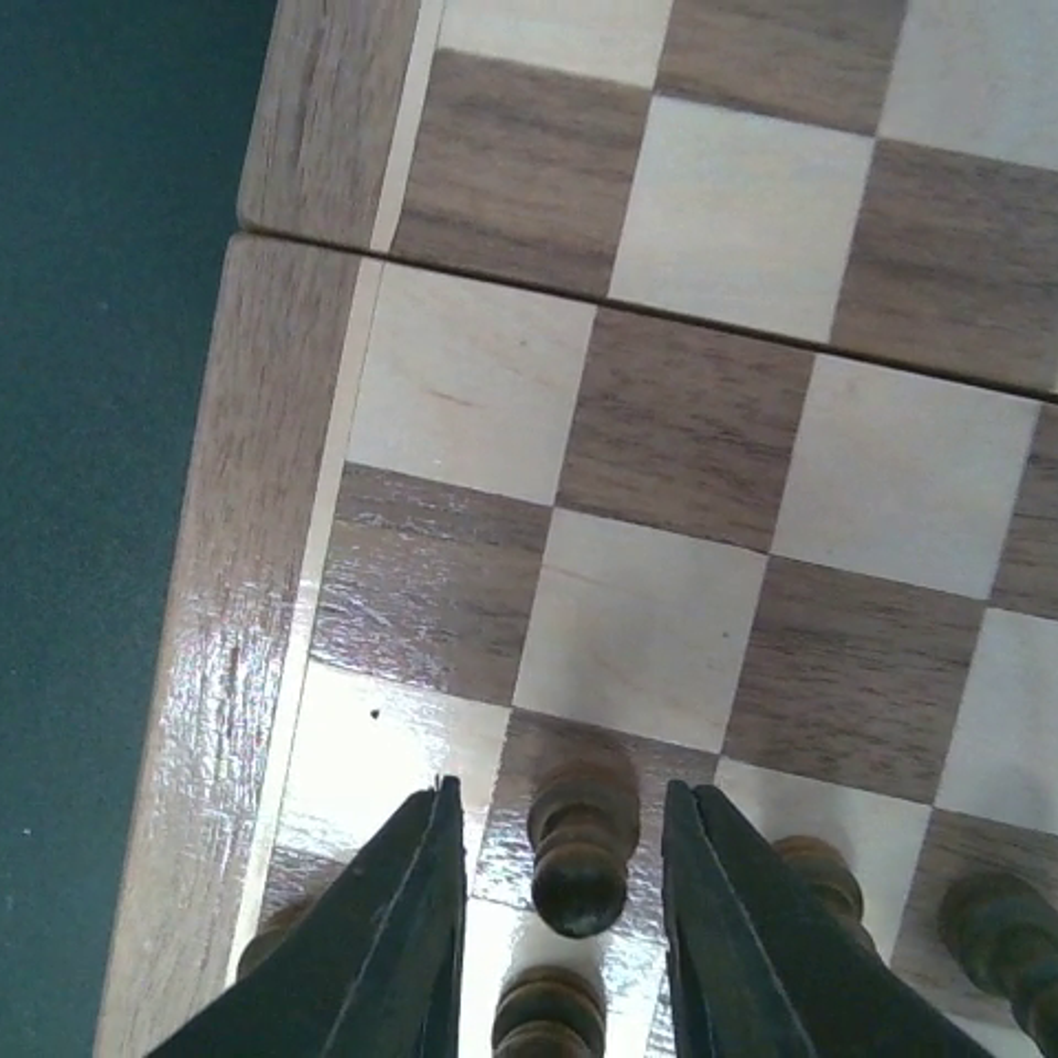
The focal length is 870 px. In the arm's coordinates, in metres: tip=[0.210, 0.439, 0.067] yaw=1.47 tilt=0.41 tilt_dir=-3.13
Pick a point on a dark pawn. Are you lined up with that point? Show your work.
Dark pawn: pixel (583, 821)
Going straight down, the gripper lands at: (570, 759)
Gap right in the image: about 0.001 m
Gap up in the image: about -0.005 m
Image right, in the arm's axes = (cos(yaw), sin(yaw)) = (cos(1.47), sin(1.47)) = (0.101, 0.995)
Image up, in the arm's axes = (-sin(yaw), cos(yaw)) = (-0.995, 0.101)
Move = gap right * image right + gap up * image up = 0.001 * (0.101, 0.995) + (-0.005) * (-0.995, 0.101) = (0.005, 0.000) m
Target = tip + move = (0.210, 0.439) + (0.005, 0.000) = (0.215, 0.439) m
Length of the move = sqrt(0.005^2 + 0.000^2) = 0.005 m
Lined up (within 0.02 m)? 0.005 < 0.02, so yes
